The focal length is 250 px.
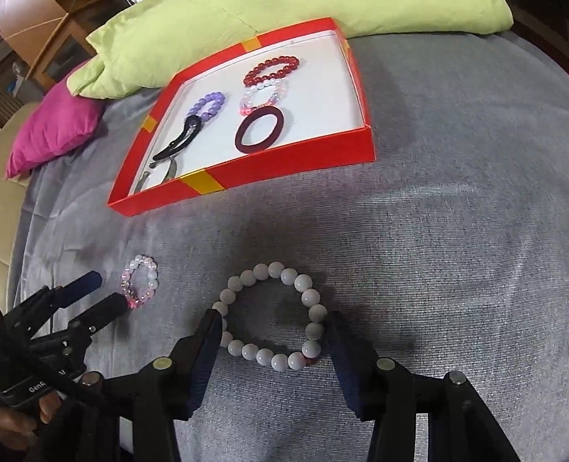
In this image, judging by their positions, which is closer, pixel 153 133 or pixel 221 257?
pixel 221 257

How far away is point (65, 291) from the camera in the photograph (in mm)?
169

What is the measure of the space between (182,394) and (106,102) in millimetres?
689

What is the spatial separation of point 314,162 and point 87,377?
0.170 m

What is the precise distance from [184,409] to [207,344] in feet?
0.109

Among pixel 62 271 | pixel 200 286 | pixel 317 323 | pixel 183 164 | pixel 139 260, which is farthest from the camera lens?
pixel 62 271

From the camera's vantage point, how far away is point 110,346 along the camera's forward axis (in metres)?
0.175

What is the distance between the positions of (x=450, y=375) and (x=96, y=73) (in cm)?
67.1

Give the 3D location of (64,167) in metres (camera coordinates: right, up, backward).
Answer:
(-0.606, 0.193, -0.490)

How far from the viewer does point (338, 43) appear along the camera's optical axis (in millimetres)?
251

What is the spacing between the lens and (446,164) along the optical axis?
0.143 metres

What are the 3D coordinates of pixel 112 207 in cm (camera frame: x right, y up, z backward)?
(-18.7, 2.9, -23.1)

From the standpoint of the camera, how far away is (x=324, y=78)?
0.219 meters

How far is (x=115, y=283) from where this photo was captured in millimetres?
203

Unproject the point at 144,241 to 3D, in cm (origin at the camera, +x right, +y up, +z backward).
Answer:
(-13.1, -0.8, -21.2)

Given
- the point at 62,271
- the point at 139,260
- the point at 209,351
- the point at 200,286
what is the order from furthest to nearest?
the point at 62,271, the point at 139,260, the point at 200,286, the point at 209,351

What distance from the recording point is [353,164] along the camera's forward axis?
0.165 m

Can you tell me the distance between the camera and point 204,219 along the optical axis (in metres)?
0.192

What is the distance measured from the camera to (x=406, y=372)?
68mm

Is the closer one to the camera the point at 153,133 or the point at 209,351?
the point at 209,351

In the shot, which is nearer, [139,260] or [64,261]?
[139,260]

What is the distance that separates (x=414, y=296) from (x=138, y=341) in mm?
199

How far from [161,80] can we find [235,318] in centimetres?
44.3
